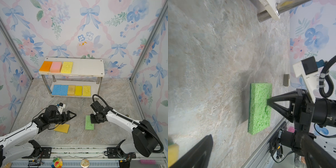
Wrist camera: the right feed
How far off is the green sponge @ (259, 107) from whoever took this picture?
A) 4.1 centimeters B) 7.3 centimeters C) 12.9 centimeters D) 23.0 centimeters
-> D)
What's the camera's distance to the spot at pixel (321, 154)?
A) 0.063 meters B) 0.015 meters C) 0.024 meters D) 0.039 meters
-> A)
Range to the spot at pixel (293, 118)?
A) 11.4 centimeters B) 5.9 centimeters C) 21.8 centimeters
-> C)
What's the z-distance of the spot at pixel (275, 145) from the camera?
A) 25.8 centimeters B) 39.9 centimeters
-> B)
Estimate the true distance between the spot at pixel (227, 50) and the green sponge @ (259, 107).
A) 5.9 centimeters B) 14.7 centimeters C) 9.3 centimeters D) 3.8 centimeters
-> B)
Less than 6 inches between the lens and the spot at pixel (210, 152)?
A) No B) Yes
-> B)
